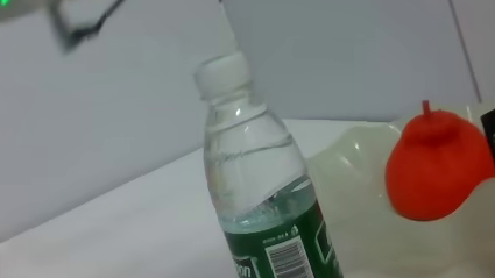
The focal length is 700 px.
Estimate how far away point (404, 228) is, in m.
0.495
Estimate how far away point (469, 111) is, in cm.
58.5
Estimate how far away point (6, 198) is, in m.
0.872
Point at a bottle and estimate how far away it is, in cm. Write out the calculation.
Pixel: (262, 194)
Edges: (217, 218), (312, 186)
Size in the image = sqrt((312 - 217)^2 + (218 - 186)^2) = 100 px
Actual size: about 5.8 cm
Depth = focal length * actual size / size in the image = 700 * 5.8 / 100 = 40.6 cm
